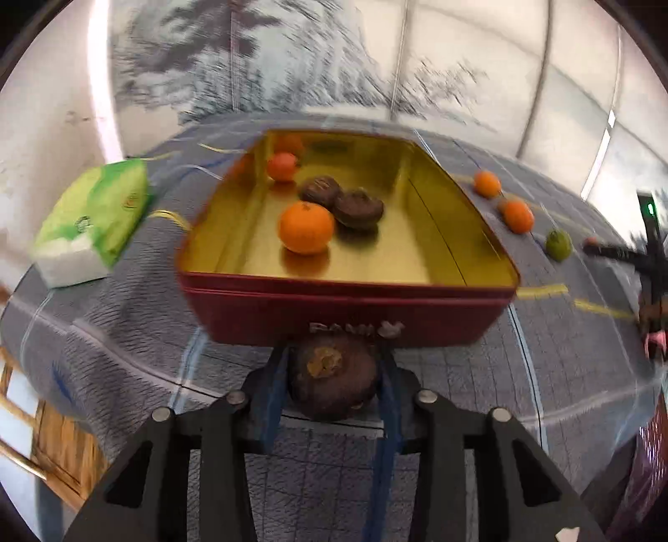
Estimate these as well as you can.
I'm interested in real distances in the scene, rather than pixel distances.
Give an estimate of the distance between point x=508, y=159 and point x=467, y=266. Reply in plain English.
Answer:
Around 24.9 inches, point to point.
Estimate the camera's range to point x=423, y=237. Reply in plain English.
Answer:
The depth is 8.3 inches.
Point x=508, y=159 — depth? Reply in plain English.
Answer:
20.9 inches from the camera.
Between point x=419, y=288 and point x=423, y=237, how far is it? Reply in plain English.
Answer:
The distance is about 5.0 inches.
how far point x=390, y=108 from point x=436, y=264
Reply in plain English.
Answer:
Close to 27.9 inches.
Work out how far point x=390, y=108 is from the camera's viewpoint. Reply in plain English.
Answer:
Looks like 25.6 inches.
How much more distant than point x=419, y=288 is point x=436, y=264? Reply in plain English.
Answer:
3.5 inches behind.
